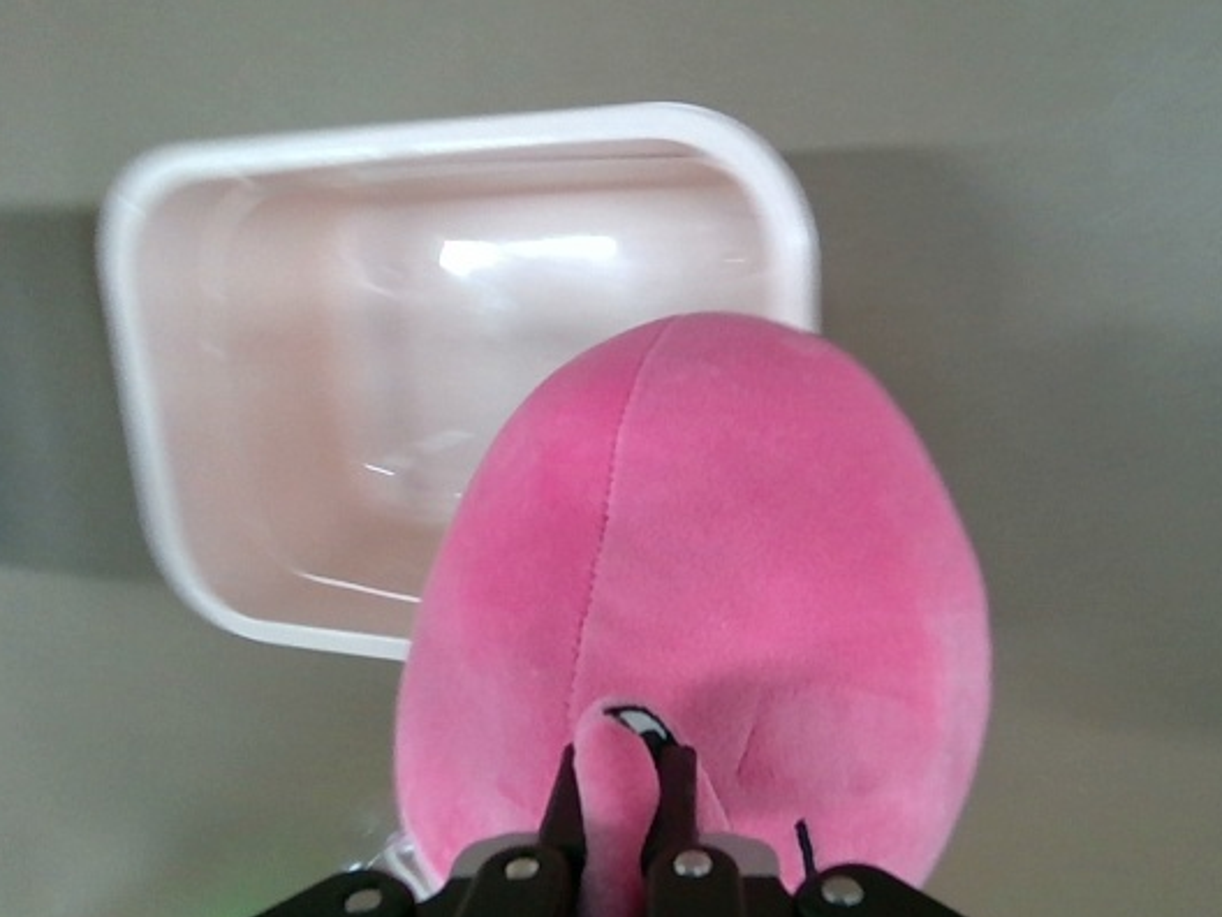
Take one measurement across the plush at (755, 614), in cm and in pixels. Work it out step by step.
Real size ≈ 13.9 cm
Edges: (396, 779), (958, 522)
Size in pixels = √((958 − 396)² + (779 − 522)²) = 618 px
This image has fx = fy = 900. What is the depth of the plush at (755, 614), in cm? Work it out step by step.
Depth = focal length × real size ÷ size in pixels = 900 × 13.9 ÷ 618 = 20.2 cm
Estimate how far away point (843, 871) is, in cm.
11.2
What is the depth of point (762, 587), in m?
0.186
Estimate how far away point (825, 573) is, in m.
0.190
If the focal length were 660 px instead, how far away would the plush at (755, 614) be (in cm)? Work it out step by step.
Depth = focal length × real size ÷ size in pixels = 660 × 13.9 ÷ 618 = 14.8 cm
